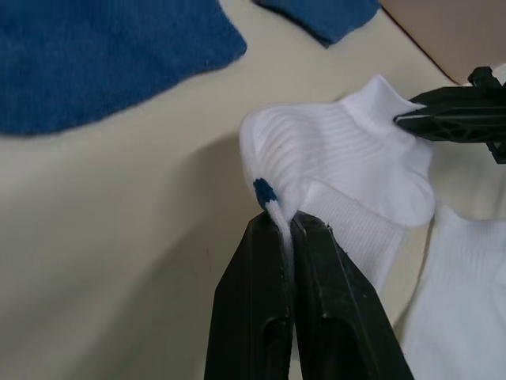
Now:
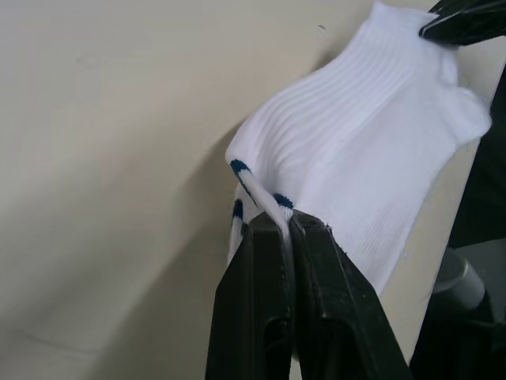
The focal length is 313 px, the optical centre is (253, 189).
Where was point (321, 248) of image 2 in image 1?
on the gripper
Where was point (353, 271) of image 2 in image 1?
on the gripper
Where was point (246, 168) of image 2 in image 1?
moved
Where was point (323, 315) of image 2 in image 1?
on the gripper
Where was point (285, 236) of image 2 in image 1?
on the gripper
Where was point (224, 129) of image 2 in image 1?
hidden
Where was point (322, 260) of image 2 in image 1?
on the gripper
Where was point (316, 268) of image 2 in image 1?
on the gripper
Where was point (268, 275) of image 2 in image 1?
on the gripper
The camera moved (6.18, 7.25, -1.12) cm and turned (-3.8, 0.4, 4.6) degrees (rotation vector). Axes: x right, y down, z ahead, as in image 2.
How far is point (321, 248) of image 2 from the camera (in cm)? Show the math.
Match in image 1: it moves with the camera, so can't triangulate
Estimated depth ~ 6.9 cm
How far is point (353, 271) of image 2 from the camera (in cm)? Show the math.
Match in image 1: it moves with the camera, so can't triangulate
Estimated depth ~ 6.6 cm
